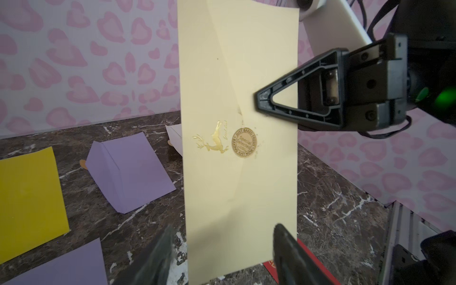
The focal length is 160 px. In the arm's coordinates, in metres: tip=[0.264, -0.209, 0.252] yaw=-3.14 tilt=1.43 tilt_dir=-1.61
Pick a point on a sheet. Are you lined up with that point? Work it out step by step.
Sheet: at (34, 221)
Spot straight below the gripper: (202, 271)
Gap right in the image ≈ -0.262 m
Gap up in the image ≈ 0.098 m
Image right, in the arm's axes = (cos(yaw), sin(yaw)) = (cos(-3.14), sin(-3.14)) = (-1.000, -0.002)
Image up, in the arm's axes = (-sin(yaw), cos(yaw)) = (0.002, -1.000)
Move = gap right · image right + gap up · image up = -0.262 · (-1.000, -0.002) + 0.098 · (0.002, -1.000) = (0.262, -0.097) m
Target = tip + move = (0.264, -0.209) + (0.262, -0.097) = (0.526, -0.306) m
Length of the move = √(0.262² + (-0.097)²) = 0.279 m
Lined up (within 0.02 m)? 0.279 ≥ 0.02, so no
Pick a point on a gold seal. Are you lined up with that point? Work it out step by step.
Gold seal: at (243, 141)
Spot straight below the gripper: (202, 271)
Gap right in the image ≈ 0.011 m
Gap up in the image ≈ 0.060 m
Image right, in the arm's axes = (cos(yaw), sin(yaw)) = (cos(-3.14), sin(-3.14)) = (-1.000, -0.002)
Image up, in the arm's axes = (-sin(yaw), cos(yaw)) = (0.002, -1.000)
Move = gap right · image right + gap up · image up = 0.011 · (-1.000, -0.002) + 0.060 · (0.002, -1.000) = (-0.011, -0.060) m
Target = tip + move = (0.264, -0.209) + (-0.011, -0.060) = (0.253, -0.269) m
Length of the move = √((-0.011)² + (-0.060)²) = 0.061 m
Lined up (within 0.02 m)? 0.061 ≥ 0.02, so no
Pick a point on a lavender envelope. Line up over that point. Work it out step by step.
Lavender envelope: at (127, 171)
Spot straight below the gripper: (202, 271)
Gap right in the image ≈ -0.171 m
Gap up in the image ≈ 0.224 m
Image right, in the arm's axes = (cos(yaw), sin(yaw)) = (cos(-3.14), sin(-3.14)) = (-1.000, -0.002)
Image up, in the arm's axes = (-sin(yaw), cos(yaw)) = (0.002, -1.000)
Move = gap right · image right + gap up · image up = -0.171 · (-1.000, -0.002) + 0.224 · (0.002, -1.000) = (0.171, -0.224) m
Target = tip + move = (0.264, -0.209) + (0.171, -0.224) = (0.435, -0.433) m
Length of the move = √(0.171² + (-0.224)²) = 0.282 m
Already lined up (within 0.02 m)? 0.282 ≥ 0.02, so no
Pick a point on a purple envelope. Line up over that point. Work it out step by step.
Purple envelope: at (76, 268)
Spot straight below the gripper: (202, 271)
Gap right in the image ≈ -0.162 m
Gap up in the image ≈ 0.045 m
Image right, in the arm's axes = (cos(yaw), sin(yaw)) = (cos(-3.14), sin(-3.14)) = (-1.000, -0.002)
Image up, in the arm's axes = (-sin(yaw), cos(yaw)) = (0.002, -1.000)
Move = gap right · image right + gap up · image up = -0.162 · (-1.000, -0.002) + 0.045 · (0.002, -1.000) = (0.162, -0.045) m
Target = tip + move = (0.264, -0.209) + (0.162, -0.045) = (0.426, -0.254) m
Length of the move = √(0.162² + (-0.045)²) = 0.168 m
Already lined up (within 0.02 m)? 0.168 ≥ 0.02, so no
